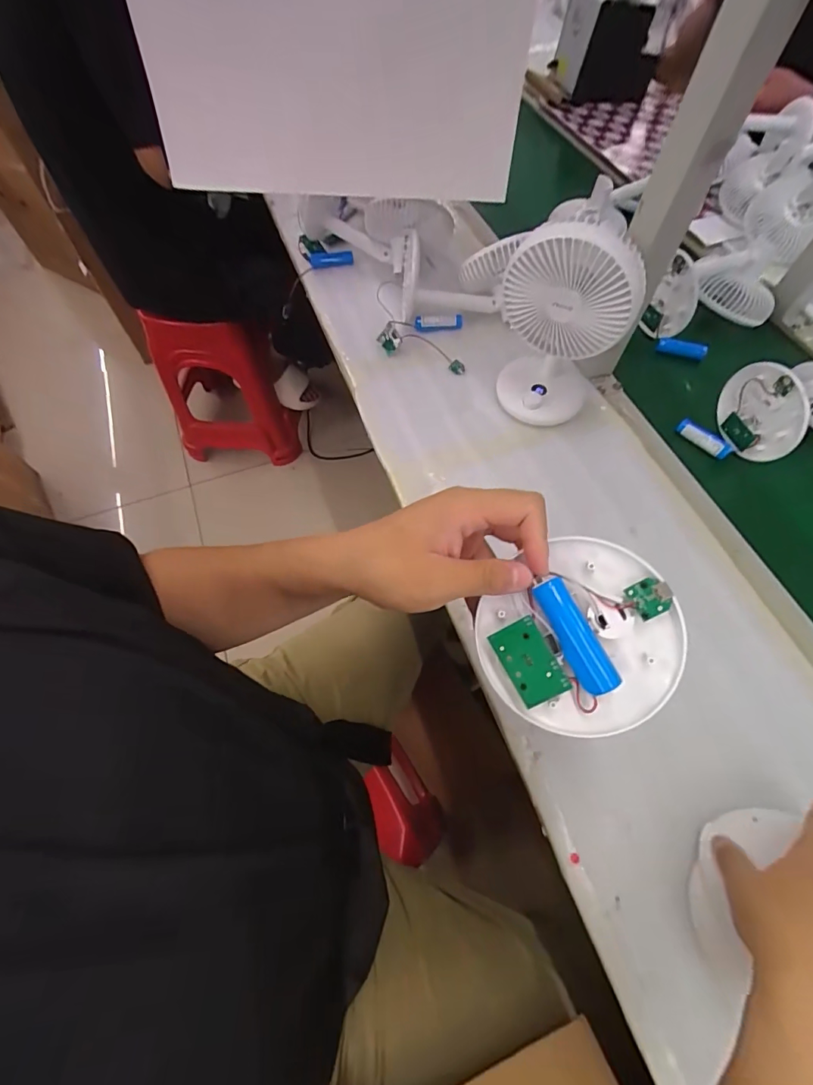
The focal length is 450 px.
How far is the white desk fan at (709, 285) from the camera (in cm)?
62.6
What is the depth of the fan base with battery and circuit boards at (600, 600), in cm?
25.6
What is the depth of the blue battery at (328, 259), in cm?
76.3
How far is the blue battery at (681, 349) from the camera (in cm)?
65.3
